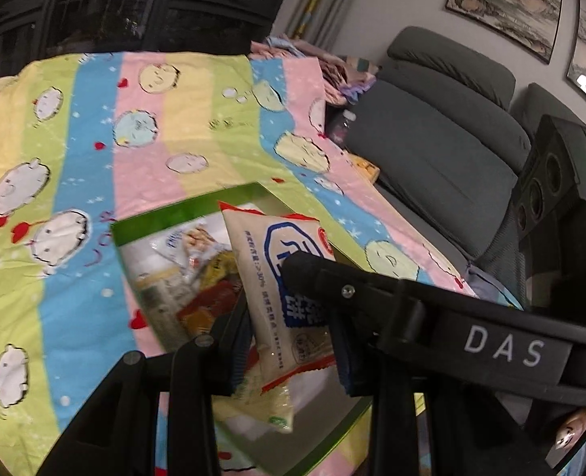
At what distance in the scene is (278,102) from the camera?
595 mm

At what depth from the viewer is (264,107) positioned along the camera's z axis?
1.851 feet

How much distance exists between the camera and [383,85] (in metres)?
0.74

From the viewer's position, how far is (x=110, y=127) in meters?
0.38

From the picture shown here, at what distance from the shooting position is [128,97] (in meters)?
0.39

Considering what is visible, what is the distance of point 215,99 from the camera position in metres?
0.51

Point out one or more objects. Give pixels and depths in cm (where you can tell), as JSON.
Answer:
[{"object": "black bar lettered DAS", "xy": [498, 348]}, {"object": "soft blanket", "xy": [73, 150]}, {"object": "snack packet", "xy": [263, 284], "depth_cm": 10.1}, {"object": "grey padded sofa", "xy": [437, 150], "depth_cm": 62.6}]

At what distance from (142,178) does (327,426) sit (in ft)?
1.43

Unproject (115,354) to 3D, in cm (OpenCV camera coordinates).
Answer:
(-16.6, 10.9, 16.9)

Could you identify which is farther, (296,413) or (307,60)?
(307,60)

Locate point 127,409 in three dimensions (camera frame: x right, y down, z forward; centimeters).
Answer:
(-4.4, 4.5, 4.2)

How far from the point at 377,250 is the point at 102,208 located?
0.46 metres

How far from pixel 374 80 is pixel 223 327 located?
0.97 m

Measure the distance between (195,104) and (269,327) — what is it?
568 mm

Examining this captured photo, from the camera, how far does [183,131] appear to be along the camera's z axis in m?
0.49

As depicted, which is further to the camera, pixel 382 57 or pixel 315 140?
pixel 382 57

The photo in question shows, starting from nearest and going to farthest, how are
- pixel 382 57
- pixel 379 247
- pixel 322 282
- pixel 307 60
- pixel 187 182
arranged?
1. pixel 322 282
2. pixel 187 182
3. pixel 379 247
4. pixel 307 60
5. pixel 382 57

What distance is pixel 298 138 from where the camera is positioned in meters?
0.65
